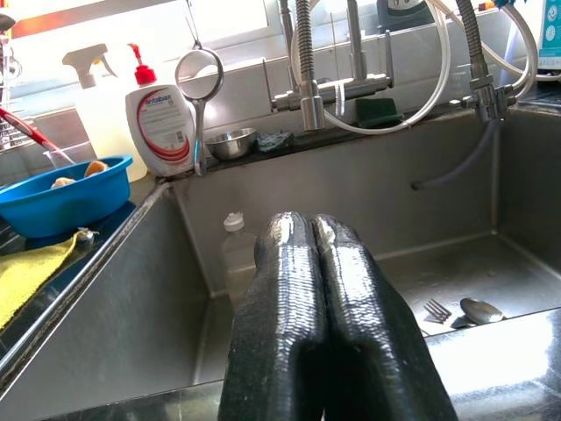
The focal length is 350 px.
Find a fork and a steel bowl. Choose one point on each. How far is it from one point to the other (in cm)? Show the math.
Fork: at (436, 310), depth ≈ 48.9 cm
Steel bowl: at (232, 145), depth ≈ 53.4 cm
Difference in the image plane ≈ 38.1 cm
Depth difference = 53.4 − 48.9 = 4.5 cm
Distance = √(difference in the image plane² + depth difference²) = √(38.1² + 4.5²) = 38.4 cm
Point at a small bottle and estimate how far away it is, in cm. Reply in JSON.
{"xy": [238, 246], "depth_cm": 51.6}
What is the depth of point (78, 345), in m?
0.254
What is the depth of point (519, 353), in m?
0.134
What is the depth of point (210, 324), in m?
0.553
